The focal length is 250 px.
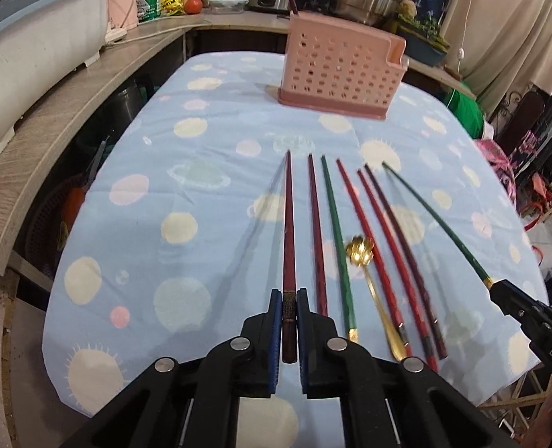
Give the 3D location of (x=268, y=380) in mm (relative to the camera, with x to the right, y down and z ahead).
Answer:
(-3, 44, 60)

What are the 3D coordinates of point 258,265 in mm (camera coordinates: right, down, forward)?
(-15, 35, 204)

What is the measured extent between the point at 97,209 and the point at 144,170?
0.230 ft

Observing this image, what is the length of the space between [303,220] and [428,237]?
0.483 ft

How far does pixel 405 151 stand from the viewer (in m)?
0.324

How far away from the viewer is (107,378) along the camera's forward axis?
13.2 centimetres

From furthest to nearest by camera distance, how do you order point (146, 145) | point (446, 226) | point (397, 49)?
1. point (397, 49)
2. point (146, 145)
3. point (446, 226)

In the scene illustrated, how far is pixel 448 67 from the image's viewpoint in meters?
0.755

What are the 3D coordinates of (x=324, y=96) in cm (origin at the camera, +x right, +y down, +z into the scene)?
(7.1, -19.4, 33.5)

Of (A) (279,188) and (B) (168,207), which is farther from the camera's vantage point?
(A) (279,188)

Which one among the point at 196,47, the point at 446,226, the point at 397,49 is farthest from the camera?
the point at 196,47

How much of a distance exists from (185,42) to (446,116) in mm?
799

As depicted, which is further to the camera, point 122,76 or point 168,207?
point 122,76

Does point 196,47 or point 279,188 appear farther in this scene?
point 196,47

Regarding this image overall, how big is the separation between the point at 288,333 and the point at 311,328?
0.073 feet

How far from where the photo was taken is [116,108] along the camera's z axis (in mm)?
472

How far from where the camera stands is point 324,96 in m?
0.334

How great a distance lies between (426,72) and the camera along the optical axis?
2.123 feet

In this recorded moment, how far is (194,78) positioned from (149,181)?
26.8cm

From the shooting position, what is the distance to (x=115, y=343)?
15.0 centimetres

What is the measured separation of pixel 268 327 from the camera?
0.084m

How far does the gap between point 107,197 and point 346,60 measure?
1.140 ft

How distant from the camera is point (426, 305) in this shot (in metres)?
0.195
